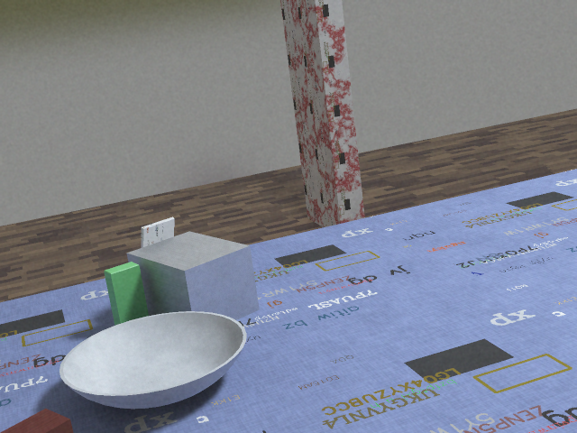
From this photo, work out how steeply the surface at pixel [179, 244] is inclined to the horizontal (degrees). 0°
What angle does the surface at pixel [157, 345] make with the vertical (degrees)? 55°
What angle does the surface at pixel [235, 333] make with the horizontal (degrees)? 56°
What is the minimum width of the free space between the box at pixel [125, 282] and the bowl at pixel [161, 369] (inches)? 2 in
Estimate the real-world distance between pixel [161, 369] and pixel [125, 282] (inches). 5 in
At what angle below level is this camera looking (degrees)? 16°
